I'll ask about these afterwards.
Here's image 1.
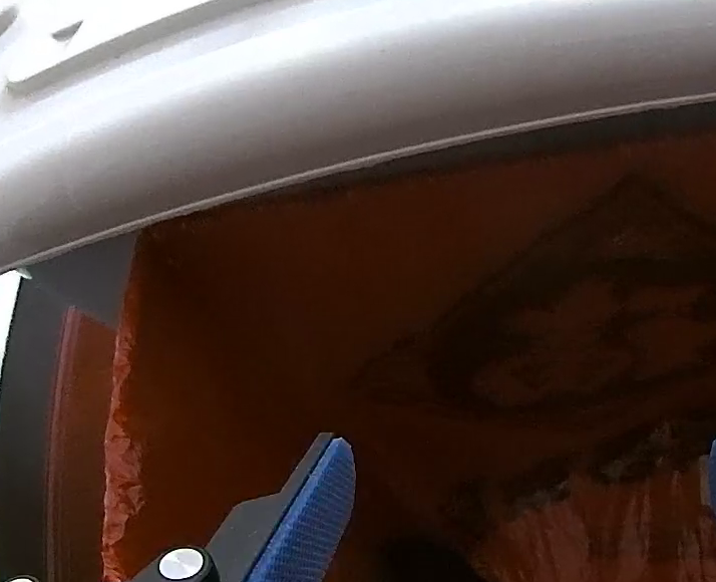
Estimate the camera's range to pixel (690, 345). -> ~257 mm
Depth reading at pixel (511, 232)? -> ~195 mm
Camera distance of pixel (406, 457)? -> ~339 mm
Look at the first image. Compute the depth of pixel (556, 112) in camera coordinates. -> ~141 mm
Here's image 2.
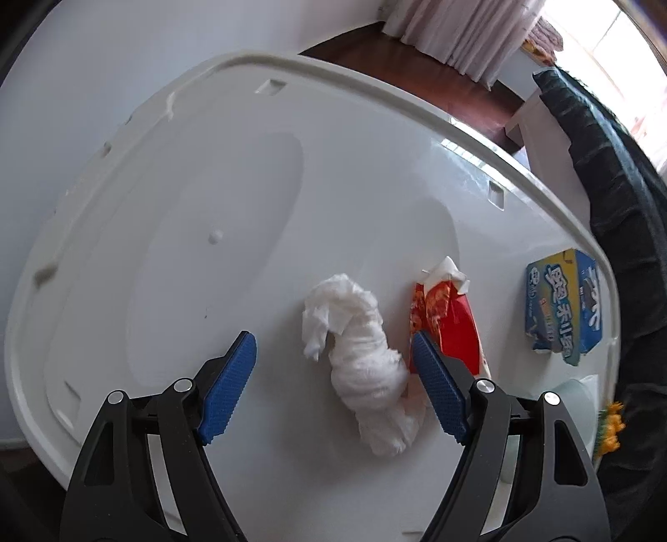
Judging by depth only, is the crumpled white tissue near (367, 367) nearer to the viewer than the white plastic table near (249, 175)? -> yes
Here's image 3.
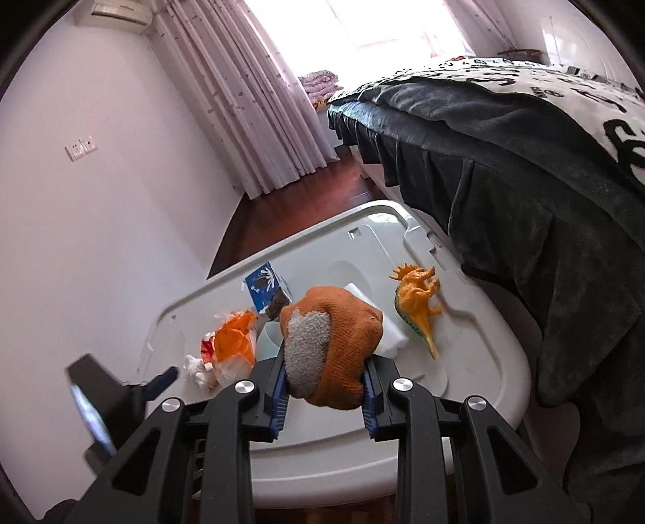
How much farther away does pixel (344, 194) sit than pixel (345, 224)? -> ~1013 mm
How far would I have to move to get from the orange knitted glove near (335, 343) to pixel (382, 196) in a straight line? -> ~1341 mm
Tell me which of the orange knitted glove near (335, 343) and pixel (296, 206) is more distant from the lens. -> pixel (296, 206)
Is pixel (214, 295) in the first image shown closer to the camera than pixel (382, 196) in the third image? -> yes
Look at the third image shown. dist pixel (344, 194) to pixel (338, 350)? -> ~1515 mm
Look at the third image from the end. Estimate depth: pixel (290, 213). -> ~190 mm
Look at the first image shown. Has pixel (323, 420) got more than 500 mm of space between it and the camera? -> no
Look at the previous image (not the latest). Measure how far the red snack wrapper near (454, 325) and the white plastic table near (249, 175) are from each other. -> ~150 mm
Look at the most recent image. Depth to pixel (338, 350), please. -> ~90 mm
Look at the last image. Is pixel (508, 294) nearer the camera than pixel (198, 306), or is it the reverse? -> pixel (508, 294)
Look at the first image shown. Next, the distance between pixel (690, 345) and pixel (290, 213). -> ~194 mm
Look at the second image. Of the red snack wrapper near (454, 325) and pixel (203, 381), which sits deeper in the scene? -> the red snack wrapper near (454, 325)
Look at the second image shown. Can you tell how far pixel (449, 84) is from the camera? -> ~1100 mm
